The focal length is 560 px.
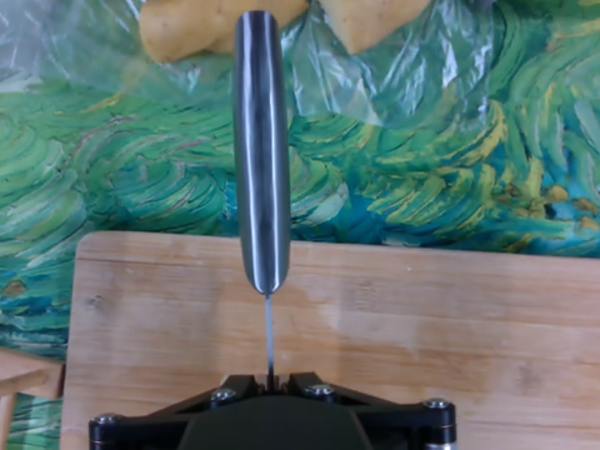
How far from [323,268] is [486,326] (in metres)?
0.087

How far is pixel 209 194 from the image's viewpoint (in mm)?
357

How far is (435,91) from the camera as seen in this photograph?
36.5 cm

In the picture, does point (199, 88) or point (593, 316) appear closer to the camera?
point (593, 316)

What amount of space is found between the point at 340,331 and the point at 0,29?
24.6cm

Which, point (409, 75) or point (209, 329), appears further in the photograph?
point (409, 75)

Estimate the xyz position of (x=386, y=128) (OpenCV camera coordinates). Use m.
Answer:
(0.050, -0.054, 0.363)

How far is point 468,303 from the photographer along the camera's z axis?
339 mm

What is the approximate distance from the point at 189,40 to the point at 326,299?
0.526 feet

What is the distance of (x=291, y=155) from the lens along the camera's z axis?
1.187 feet

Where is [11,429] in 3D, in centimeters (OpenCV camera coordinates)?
(-15.3, 10.9, 35.2)

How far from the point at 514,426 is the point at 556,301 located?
0.066 m

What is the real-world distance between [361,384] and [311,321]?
40mm

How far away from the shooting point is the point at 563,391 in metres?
0.335

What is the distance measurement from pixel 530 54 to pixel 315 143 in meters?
0.126

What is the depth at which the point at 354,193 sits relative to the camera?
0.354 m

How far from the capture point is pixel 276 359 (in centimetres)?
33.8

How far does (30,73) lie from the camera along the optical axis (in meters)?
0.369

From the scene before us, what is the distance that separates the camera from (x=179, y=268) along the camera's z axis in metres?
0.344

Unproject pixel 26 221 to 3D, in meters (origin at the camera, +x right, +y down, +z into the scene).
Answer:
(-0.148, -0.002, 0.360)

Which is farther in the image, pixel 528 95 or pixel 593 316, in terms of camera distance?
pixel 528 95
